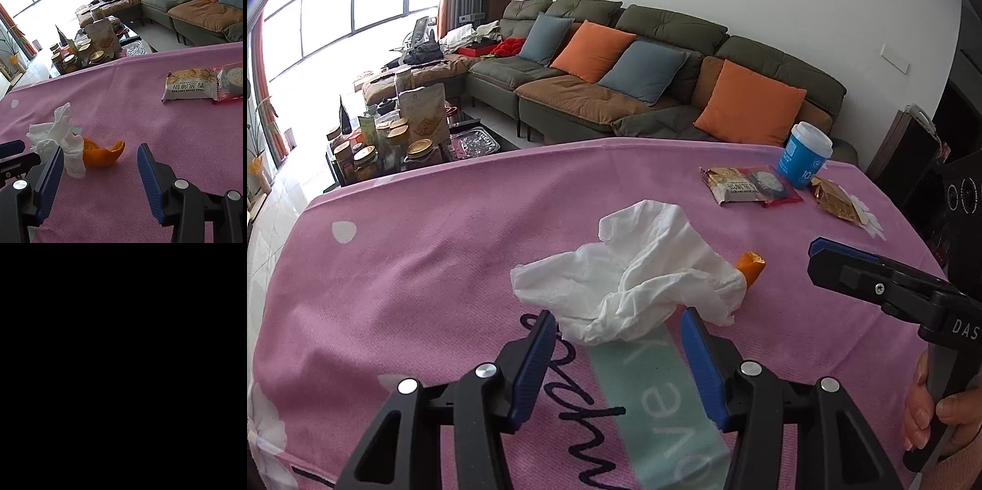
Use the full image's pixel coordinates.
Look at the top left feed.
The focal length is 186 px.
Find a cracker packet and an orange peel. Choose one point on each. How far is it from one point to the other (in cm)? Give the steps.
Cracker packet: pixel (187, 83), depth: about 18.2 cm
Orange peel: pixel (102, 152), depth: about 15.9 cm
Gap across the image: about 11.1 cm
Depth gap = 18.2 - 15.9 = 2.3 cm
Total distance = sqrt(gap across the image^2 + depth gap^2) = sqrt(11.1^2 + 2.3^2) = 11.3 cm
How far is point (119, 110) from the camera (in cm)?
22.0
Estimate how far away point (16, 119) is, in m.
0.323
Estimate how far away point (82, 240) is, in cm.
12.5
